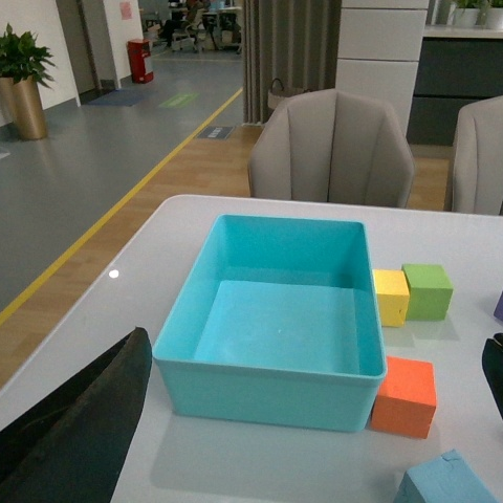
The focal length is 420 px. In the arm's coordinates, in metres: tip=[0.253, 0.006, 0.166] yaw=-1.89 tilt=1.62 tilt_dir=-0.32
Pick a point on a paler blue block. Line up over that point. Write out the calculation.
Paler blue block: pixel (444, 479)
Spot straight below the gripper: below the image
Gap right in the image ~ 0.145 m
Gap up in the image ~ 0.153 m
Image right, in the arm's axes = (cos(yaw), sin(yaw)) = (cos(-1.89), sin(-1.89)) = (-0.314, -0.949)
Image up, in the arm's axes = (-sin(yaw), cos(yaw)) = (0.949, -0.314)
Move = gap right * image right + gap up * image up = 0.145 * (-0.314, -0.949) + 0.153 * (0.949, -0.314) = (0.100, -0.186) m
Goal = tip + move = (0.253, 0.006) + (0.100, -0.186) = (0.353, -0.180) m
Distance to move = sqrt(0.100**2 + (-0.186)**2) = 0.211 m
Lined up to begin with (within 0.02 m)? 0.211 >= 0.02, so no
